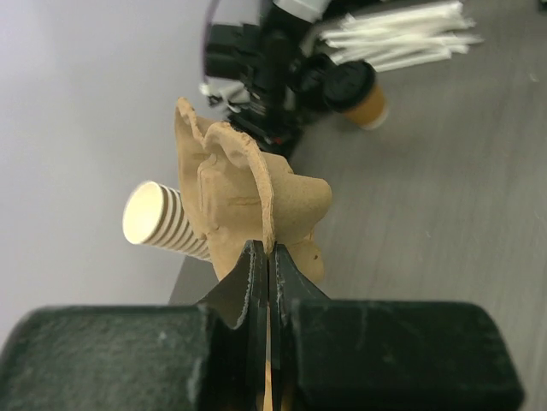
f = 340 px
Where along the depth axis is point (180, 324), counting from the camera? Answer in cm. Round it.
3 centimeters
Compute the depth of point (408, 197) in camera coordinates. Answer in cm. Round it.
51 centimeters
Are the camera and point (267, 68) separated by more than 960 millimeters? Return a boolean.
false
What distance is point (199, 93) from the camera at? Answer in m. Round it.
0.77 meters
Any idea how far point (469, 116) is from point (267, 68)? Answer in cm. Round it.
30 centimeters
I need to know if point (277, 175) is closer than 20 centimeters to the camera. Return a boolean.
true
